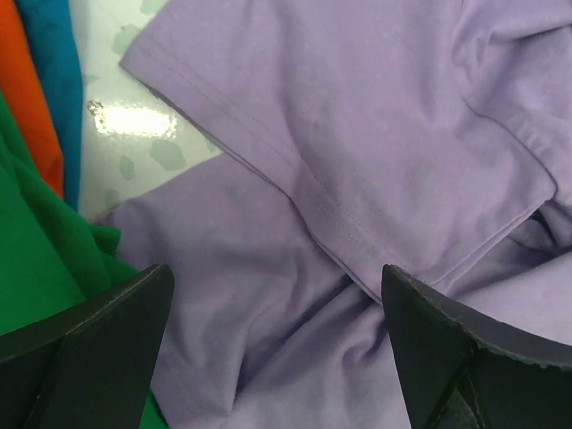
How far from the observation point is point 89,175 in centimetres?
18.6

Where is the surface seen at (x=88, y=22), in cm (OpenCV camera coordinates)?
(-9.1, -8.8, 17.7)

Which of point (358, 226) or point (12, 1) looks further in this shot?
point (358, 226)

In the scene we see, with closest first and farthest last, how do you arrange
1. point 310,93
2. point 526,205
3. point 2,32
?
1. point 2,32
2. point 526,205
3. point 310,93

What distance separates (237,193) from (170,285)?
67 millimetres

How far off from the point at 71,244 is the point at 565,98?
0.228 metres

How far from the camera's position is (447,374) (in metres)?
0.086

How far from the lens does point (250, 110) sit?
0.638 ft

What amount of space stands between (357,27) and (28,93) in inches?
6.04

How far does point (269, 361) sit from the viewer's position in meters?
0.205

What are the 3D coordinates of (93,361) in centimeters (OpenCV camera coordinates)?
(-4.4, 3.4, 9.0)

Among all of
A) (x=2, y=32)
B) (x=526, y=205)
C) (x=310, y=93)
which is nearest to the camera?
(x=2, y=32)

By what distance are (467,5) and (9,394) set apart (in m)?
0.248

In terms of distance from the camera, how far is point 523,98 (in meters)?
0.193

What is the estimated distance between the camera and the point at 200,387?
20.9 cm

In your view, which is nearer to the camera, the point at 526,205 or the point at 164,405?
the point at 526,205

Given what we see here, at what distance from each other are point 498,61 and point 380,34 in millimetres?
73

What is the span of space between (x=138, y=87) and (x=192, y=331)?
0.411 feet

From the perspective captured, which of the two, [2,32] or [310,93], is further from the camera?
[310,93]

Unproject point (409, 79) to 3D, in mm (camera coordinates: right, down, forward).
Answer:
(67, -73, 206)

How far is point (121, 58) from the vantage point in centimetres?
18.1

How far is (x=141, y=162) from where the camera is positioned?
0.189m

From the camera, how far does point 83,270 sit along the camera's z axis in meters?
0.143
